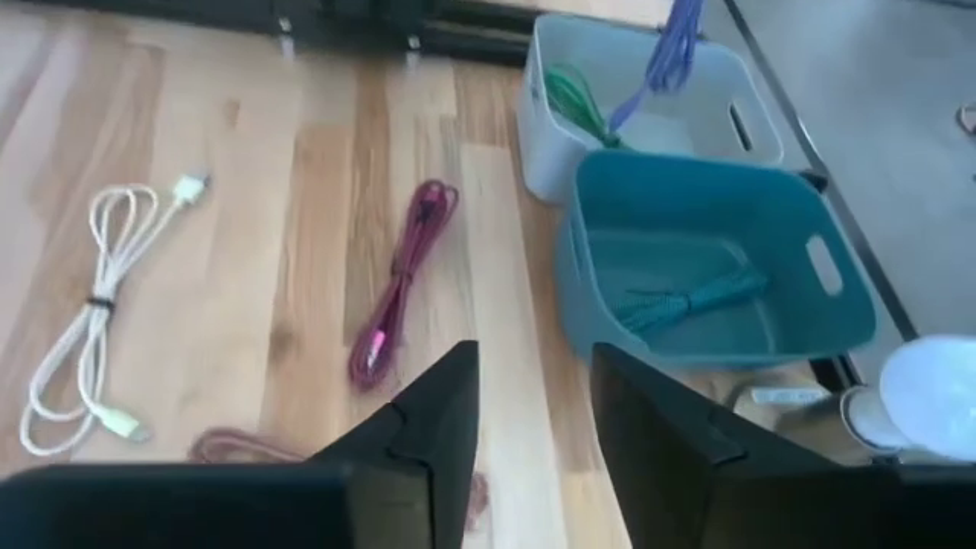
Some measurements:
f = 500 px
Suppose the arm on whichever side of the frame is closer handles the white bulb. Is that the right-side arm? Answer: yes
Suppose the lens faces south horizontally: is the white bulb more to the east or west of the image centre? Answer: west
